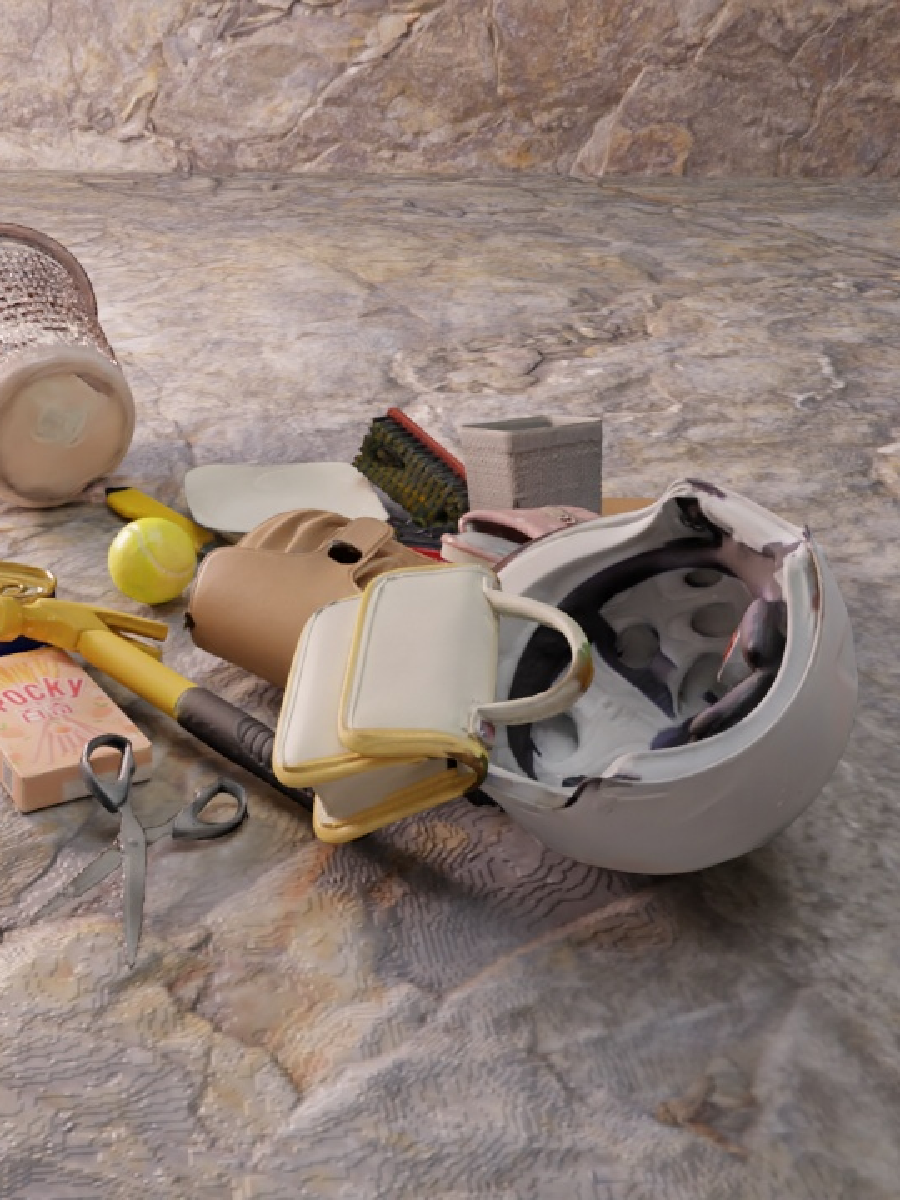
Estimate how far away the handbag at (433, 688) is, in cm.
83.7
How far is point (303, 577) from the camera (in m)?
0.984
